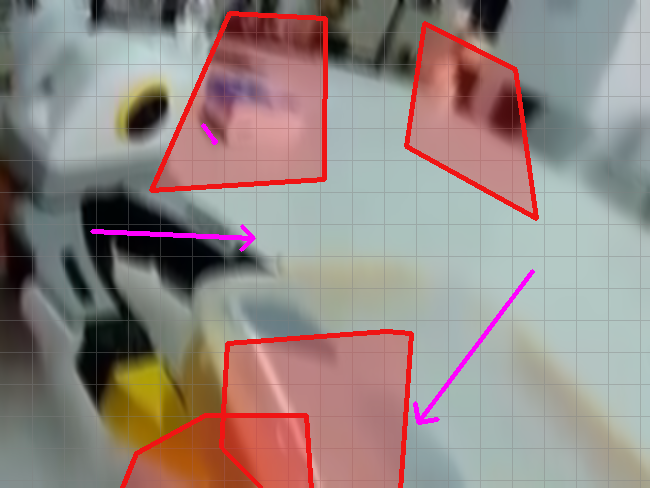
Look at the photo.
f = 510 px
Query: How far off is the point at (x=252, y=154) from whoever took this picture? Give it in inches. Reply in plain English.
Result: The camera sees the point at (x=252, y=154) at a depth of 23.6 inches.
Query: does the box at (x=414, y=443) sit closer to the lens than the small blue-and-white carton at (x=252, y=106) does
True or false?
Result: true
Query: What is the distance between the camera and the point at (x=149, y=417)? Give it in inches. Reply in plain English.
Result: The point at (x=149, y=417) appears at a camera distance of 6.1 inches.
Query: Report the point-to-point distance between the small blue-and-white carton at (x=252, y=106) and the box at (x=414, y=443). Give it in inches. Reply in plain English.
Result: The small blue-and-white carton at (x=252, y=106) and the box at (x=414, y=443) are 19.1 inches apart.
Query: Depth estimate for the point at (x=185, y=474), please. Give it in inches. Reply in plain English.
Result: The camera is separated from the point at (x=185, y=474) by 6.5 inches.
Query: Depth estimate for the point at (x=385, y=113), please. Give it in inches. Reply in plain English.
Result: Along the camera's viewing axis, the point at (x=385, y=113) is 45.4 inches out.
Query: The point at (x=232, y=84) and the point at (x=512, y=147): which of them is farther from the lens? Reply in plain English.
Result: In terms of distance to the camera, between the point at (x=232, y=84) and the point at (x=512, y=147) the larger belongs to the point at (x=512, y=147).
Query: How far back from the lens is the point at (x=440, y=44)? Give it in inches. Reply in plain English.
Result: The point at (x=440, y=44) has a depth from the camera of 226.4 inches.
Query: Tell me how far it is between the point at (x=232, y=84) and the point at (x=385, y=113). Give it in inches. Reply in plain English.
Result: The distance of the point at (x=232, y=84) from the point at (x=385, y=113) is about 22.1 inches.
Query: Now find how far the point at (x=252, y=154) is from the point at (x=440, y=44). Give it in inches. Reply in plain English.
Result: The point at (x=440, y=44) and the point at (x=252, y=154) are 230.3 inches apart.
